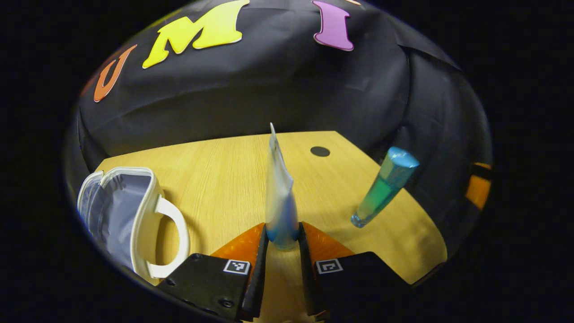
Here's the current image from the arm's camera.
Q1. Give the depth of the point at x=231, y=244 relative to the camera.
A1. 3.6 in.

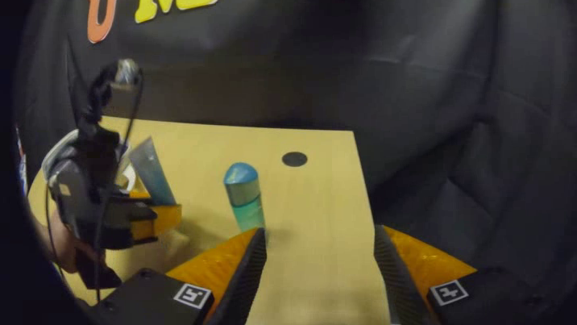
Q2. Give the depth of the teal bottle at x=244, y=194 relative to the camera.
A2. 10.7 in.

